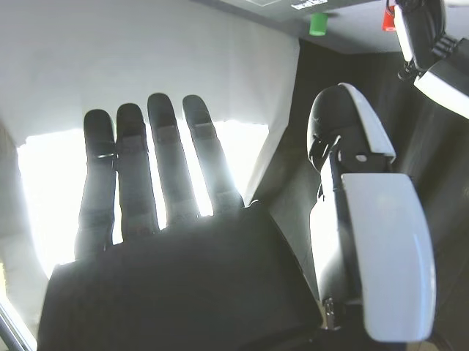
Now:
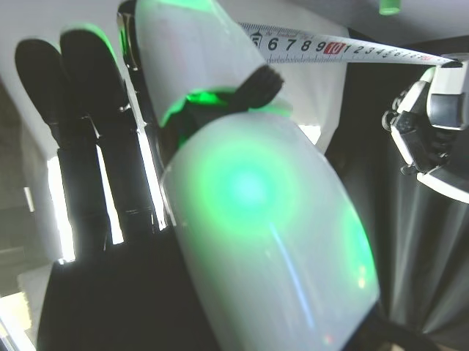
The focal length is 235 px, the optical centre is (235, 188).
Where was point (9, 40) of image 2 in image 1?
out of view
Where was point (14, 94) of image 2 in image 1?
out of view
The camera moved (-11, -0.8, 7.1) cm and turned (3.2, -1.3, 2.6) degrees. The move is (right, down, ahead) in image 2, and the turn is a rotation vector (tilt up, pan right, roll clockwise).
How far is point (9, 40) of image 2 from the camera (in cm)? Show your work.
Same point in image 1: out of view, so can't triangulate
Depth ≈ 21.7 cm
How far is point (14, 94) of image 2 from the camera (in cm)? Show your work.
Same point in image 1: out of view, so can't triangulate
Depth ≈ 23.5 cm
